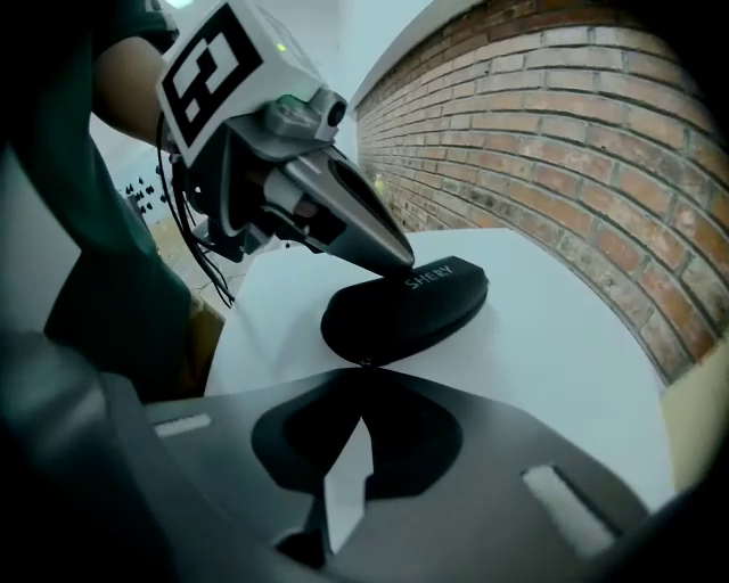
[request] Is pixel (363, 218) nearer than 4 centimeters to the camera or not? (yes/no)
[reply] no
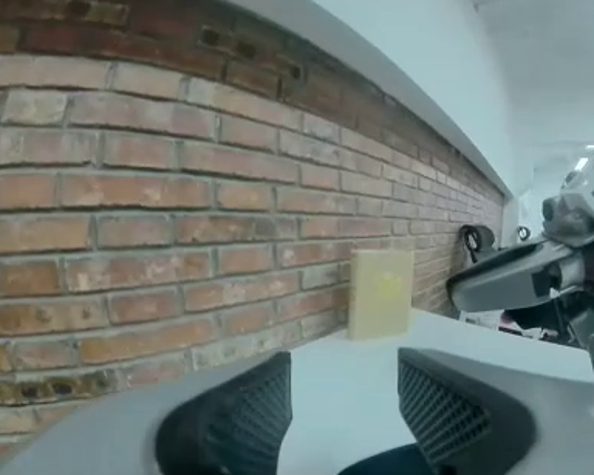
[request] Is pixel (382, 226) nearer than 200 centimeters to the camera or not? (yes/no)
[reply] yes
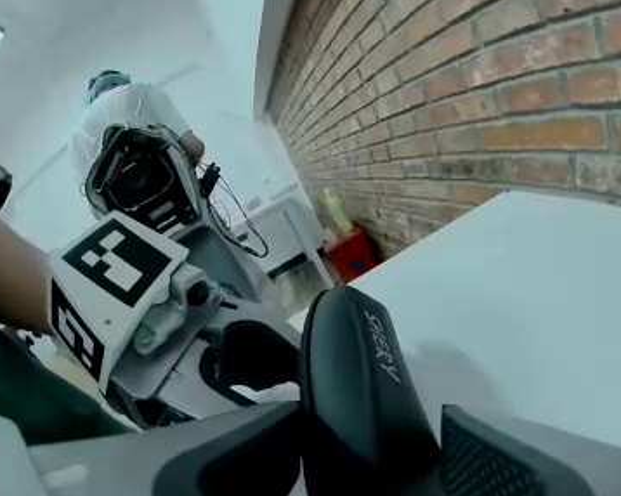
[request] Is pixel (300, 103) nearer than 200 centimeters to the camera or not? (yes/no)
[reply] yes
